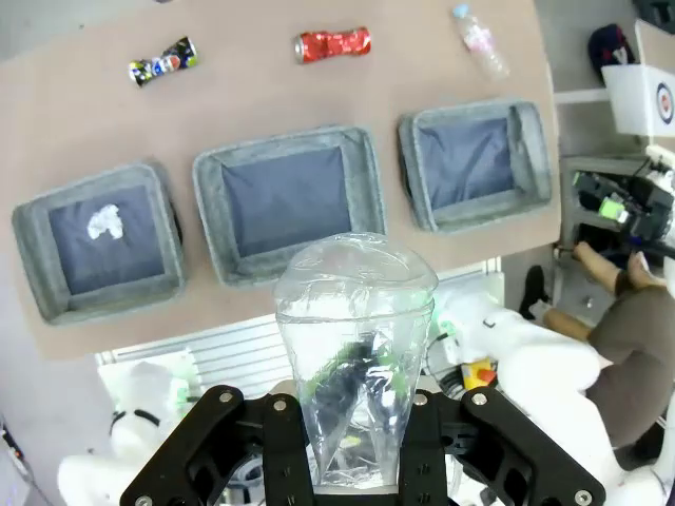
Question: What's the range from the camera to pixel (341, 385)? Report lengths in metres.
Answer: 0.102

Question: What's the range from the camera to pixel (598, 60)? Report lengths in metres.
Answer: 1.573

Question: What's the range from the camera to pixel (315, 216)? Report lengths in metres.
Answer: 0.668

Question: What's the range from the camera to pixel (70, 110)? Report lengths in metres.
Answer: 0.508

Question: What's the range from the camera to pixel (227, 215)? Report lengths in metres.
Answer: 0.624

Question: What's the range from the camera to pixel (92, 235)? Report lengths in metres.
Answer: 0.542

